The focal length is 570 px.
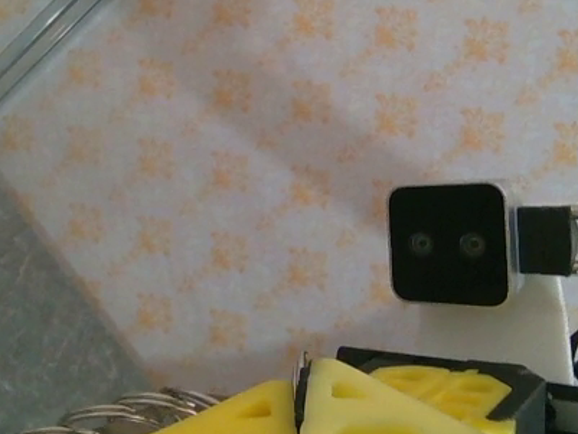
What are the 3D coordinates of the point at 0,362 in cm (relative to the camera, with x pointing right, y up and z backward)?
(-25.6, -12.9, -51.1)

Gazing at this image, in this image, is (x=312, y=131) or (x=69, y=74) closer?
(x=312, y=131)

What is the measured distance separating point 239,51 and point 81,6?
196mm

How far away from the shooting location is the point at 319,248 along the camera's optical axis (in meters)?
0.649

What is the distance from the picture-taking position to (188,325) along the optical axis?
694 mm

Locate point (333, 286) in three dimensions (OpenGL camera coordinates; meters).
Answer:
(0.051, -0.078, -0.651)

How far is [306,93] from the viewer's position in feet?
2.067

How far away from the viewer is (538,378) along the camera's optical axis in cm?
15.5

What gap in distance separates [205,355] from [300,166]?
25.6 cm

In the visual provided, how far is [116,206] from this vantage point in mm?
695

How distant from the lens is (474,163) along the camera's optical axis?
60.2cm

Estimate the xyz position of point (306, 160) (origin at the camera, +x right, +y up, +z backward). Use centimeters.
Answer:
(2.0, 6.4, -64.0)

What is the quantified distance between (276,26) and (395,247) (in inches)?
18.94

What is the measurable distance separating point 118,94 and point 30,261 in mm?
217

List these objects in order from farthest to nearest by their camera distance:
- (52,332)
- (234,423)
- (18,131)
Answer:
(18,131)
(52,332)
(234,423)

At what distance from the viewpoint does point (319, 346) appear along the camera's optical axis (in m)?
0.663

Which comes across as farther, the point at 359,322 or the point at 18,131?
the point at 18,131

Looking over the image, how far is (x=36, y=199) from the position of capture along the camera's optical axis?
0.716 metres

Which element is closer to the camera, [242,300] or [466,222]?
[466,222]

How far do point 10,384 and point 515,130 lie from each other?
1.785 feet

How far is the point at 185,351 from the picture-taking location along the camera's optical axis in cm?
69.8

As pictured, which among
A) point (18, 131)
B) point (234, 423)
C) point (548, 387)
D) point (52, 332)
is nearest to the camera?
point (234, 423)

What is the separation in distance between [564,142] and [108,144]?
516 mm
